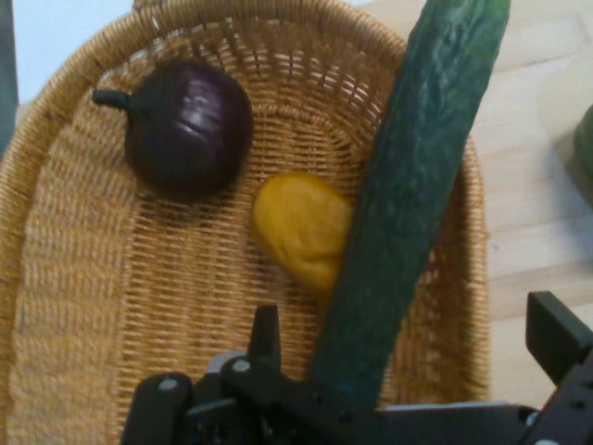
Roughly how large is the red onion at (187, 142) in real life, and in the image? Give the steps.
True size ≈ 7.7 cm
Edges: (156, 66), (209, 194)
Size in pixels = √((209 − 156)² + (194 − 66)²) = 139 px
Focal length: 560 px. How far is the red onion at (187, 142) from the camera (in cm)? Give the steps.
Depth = focal length × true size / size in pixels = 560 × 7.7 / 139 = 31.0 cm
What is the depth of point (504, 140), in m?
0.334
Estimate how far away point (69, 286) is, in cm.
34.2
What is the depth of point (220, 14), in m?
0.324
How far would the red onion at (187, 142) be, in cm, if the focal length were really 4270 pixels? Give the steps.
Depth = focal length × true size / size in pixels = 4270 × 7.7 / 139 = 236.5 cm
